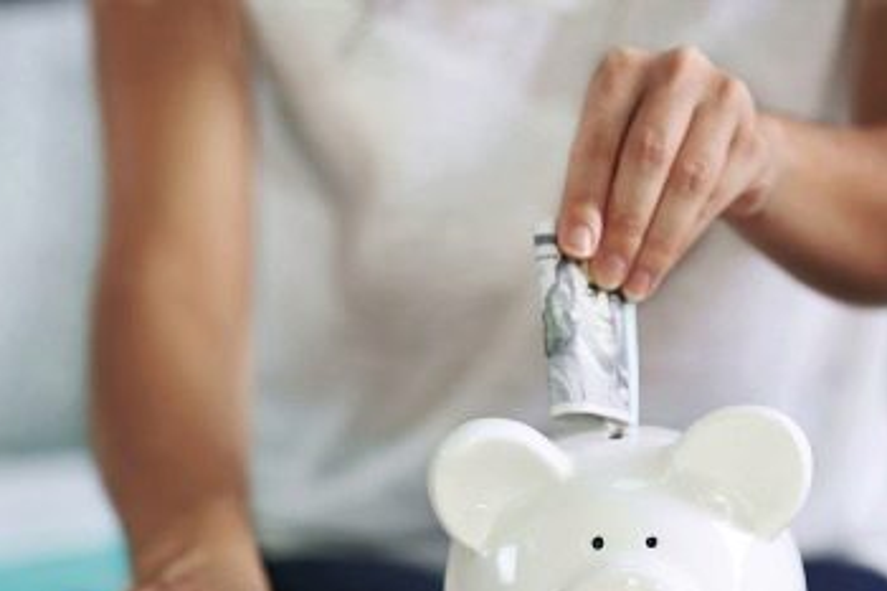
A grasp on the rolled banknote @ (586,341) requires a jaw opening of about three centimetres.
